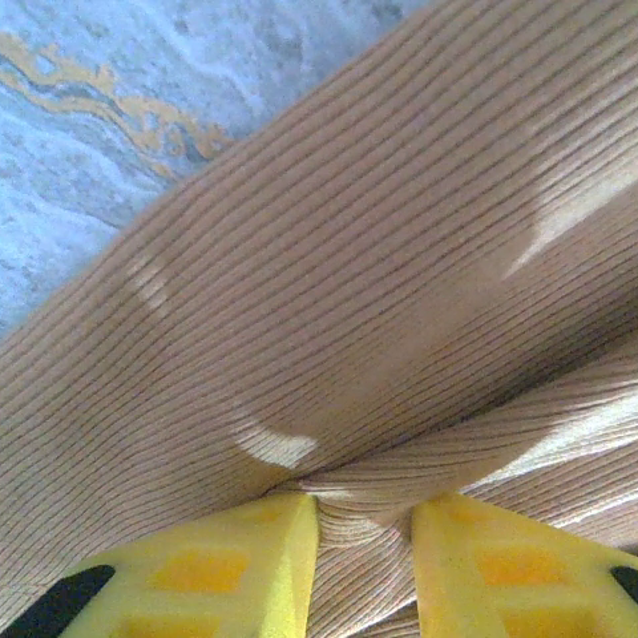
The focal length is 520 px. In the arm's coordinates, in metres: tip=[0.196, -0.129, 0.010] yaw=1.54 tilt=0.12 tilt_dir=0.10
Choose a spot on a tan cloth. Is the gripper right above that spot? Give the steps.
Tan cloth: at (477, 275)
Spot straight below the gripper: (360, 516)
Error right in the picture: about 0.015 m
Error up in the picture: about 0.048 m
Picture right, in the arm's axes = (cos(yaw), sin(yaw)) = (cos(1.54), sin(1.54)) = (0.031, 1.000)
Picture up, in the arm's axes = (-sin(yaw), cos(yaw)) = (-1.000, 0.031)
Move = error right * picture right + error up * picture up = 0.015 * (0.031, 1.000) + 0.048 * (-1.000, 0.031) = (-0.048, 0.016) m
Goal = tip + move = (0.196, -0.129) + (-0.048, 0.016) = (0.148, -0.113) m
Length of the move = sqrt((-0.048)^2 + 0.016^2) = 0.051 m
Lined up (within 0.02 m)? 0.051 >= 0.02, so no
